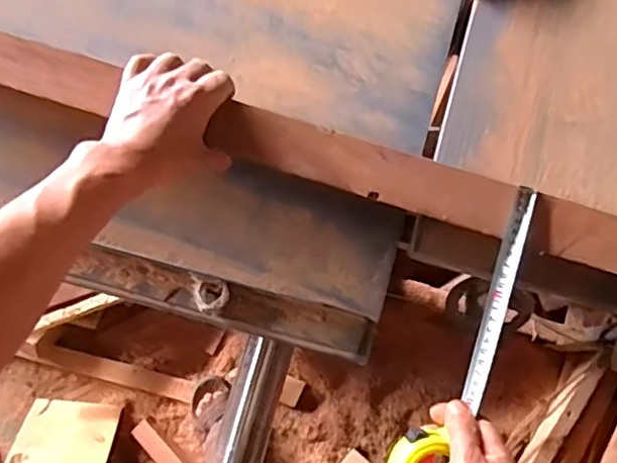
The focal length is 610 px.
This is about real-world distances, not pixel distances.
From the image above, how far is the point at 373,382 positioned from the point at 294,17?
84.4cm

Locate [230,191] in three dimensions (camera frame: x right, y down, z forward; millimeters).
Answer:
(-82, -43, 656)

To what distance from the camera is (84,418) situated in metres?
1.233

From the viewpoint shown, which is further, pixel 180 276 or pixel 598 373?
pixel 598 373

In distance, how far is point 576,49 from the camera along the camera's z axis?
67.1 centimetres

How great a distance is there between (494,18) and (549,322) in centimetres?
69.0

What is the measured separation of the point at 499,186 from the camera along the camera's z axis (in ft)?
1.729

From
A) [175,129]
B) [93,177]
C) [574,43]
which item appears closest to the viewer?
[93,177]

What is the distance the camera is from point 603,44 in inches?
26.36

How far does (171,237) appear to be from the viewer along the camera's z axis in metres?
0.642

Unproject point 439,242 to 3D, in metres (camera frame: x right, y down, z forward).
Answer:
(0.135, 0.011, 0.620)

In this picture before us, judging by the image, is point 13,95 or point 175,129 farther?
point 13,95

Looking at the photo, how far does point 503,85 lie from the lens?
67.0cm

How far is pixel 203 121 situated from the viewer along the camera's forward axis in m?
0.544

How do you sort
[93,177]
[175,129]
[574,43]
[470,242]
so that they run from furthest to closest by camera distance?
[574,43] > [470,242] > [175,129] > [93,177]

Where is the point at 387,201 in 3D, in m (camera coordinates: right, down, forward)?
(0.072, -0.027, 0.550)

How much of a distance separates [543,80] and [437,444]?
1.341 ft

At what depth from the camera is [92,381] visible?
4.305 ft

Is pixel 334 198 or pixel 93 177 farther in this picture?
pixel 334 198

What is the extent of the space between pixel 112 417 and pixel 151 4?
871 mm

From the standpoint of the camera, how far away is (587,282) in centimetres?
65.9

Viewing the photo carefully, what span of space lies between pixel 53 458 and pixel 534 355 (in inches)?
37.94

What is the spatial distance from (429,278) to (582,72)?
1.951 feet
